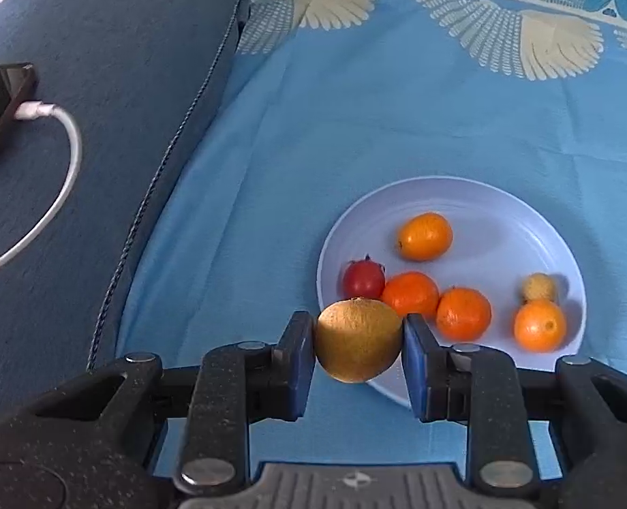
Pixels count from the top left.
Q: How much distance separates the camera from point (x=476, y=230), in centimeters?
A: Approximately 38.5 centimeters.
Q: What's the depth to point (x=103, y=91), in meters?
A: 0.311 meters from the camera.
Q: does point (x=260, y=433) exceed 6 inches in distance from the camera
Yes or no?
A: Yes
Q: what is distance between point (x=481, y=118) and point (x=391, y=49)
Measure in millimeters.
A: I get 126 millimeters.
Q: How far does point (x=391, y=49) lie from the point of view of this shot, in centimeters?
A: Estimated at 50.5 centimeters.
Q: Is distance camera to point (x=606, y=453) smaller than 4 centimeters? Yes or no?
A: No
